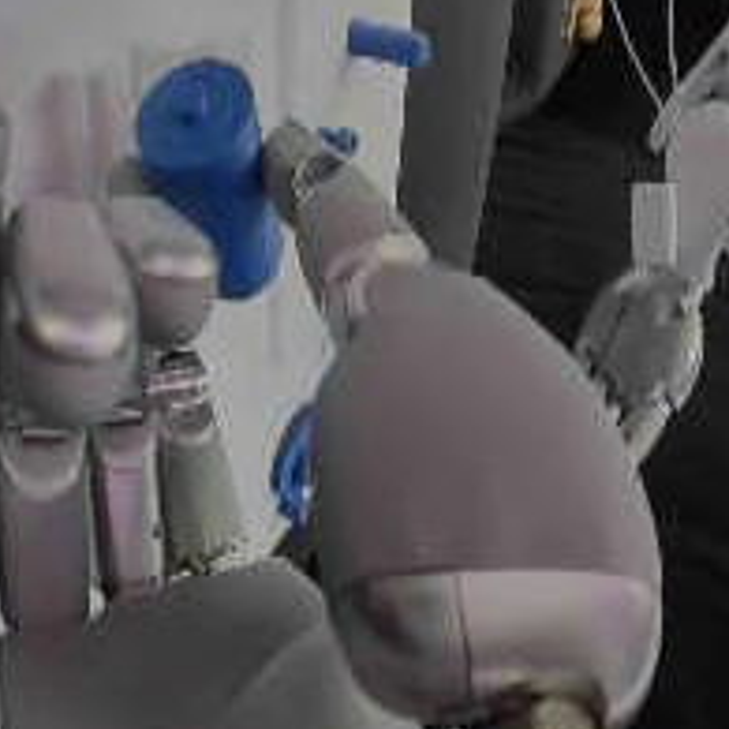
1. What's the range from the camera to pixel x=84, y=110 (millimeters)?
Depth: 126 mm.
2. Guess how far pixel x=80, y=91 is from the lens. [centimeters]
It's about 12.2 cm away.
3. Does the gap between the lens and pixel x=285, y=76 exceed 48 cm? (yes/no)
no
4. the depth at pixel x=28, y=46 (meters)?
I'd estimate 0.102 m.
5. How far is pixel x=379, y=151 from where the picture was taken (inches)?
Estimated at 13.2 in.
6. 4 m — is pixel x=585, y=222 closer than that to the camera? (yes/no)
yes
